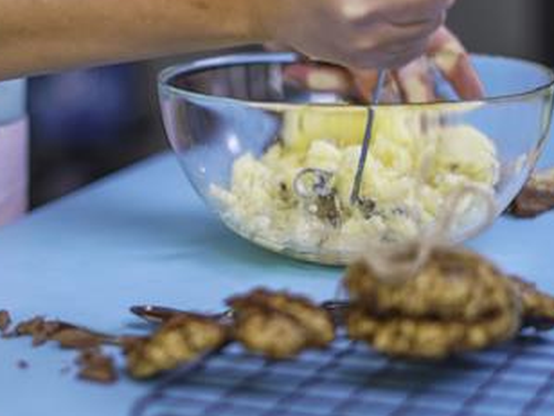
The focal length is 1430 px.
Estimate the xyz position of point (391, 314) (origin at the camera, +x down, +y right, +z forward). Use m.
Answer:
(0.06, 0.06, 0.76)

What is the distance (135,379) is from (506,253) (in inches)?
14.5

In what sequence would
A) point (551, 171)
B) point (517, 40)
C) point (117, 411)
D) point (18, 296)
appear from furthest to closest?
1. point (517, 40)
2. point (551, 171)
3. point (18, 296)
4. point (117, 411)

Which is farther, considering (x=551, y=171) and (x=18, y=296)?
(x=551, y=171)

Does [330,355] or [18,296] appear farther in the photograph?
[18,296]

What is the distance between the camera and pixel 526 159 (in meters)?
1.02

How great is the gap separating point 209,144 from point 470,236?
194mm

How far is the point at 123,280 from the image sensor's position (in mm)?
981

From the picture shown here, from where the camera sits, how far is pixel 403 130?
98 cm

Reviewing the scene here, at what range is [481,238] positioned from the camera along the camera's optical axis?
1092mm

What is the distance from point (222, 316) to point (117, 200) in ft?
1.24

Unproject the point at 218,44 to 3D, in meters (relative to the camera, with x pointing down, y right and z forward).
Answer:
(-0.10, -0.04, 0.87)

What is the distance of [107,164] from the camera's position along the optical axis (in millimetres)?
3630

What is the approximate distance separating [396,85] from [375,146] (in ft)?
0.61

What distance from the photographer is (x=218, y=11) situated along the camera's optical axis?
844 mm

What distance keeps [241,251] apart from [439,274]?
0.31 metres

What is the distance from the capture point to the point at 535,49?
13.7 feet

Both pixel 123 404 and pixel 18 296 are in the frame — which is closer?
pixel 123 404

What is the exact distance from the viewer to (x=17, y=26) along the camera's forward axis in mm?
838

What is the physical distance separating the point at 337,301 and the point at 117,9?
219 mm

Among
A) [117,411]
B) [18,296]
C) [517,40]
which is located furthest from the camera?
[517,40]

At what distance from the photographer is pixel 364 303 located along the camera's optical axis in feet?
2.53

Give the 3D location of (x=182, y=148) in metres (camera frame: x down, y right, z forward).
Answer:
(-0.04, -0.07, 1.05)
